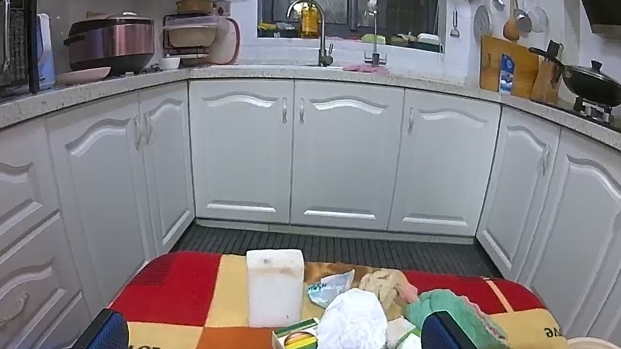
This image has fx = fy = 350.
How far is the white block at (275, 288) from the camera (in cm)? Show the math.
Physical size ≈ 5.4 cm
Edges: (248, 288), (302, 288)
Size in the image = 302 - 248 = 54 px
Distance = focal length × physical size / size in the image = 350 × 5.4 / 54 = 35.0 cm
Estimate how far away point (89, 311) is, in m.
0.811
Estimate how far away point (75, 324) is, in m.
0.744
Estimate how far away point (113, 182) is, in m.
0.911
